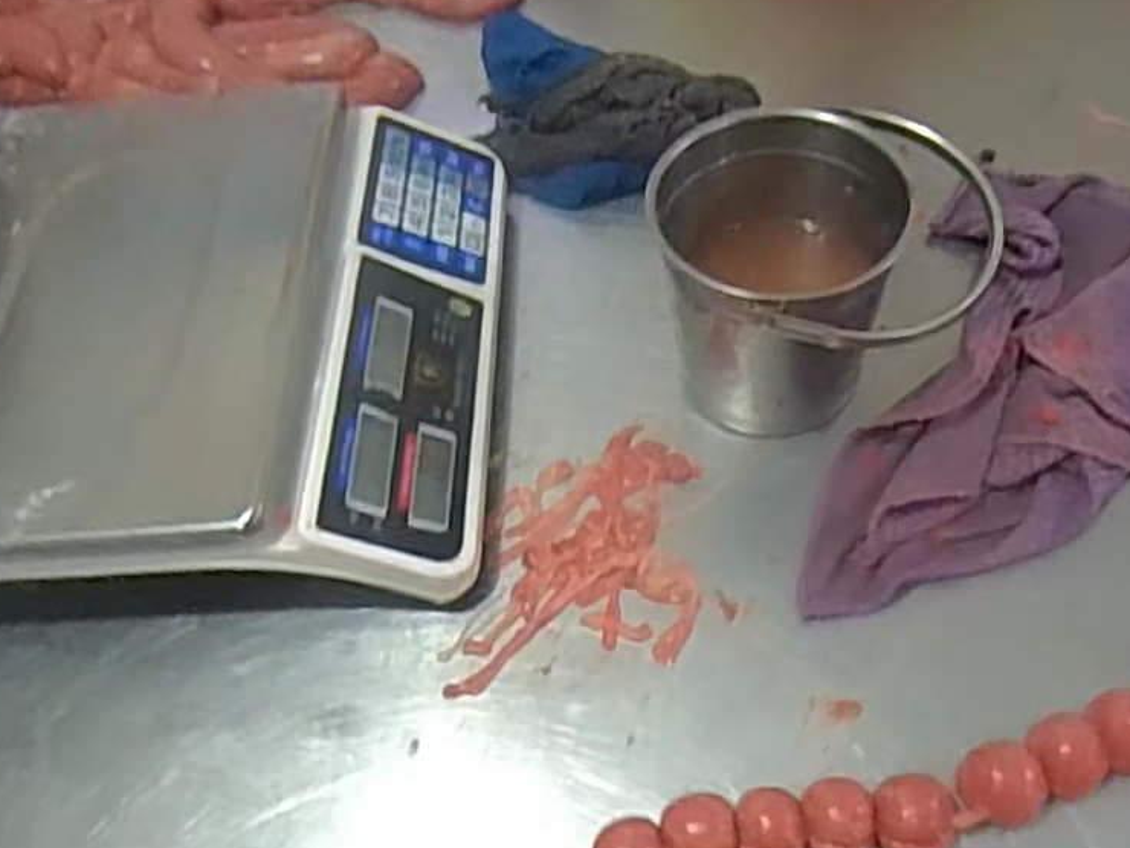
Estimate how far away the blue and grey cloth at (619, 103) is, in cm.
72.7
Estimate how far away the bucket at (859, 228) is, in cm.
57.4
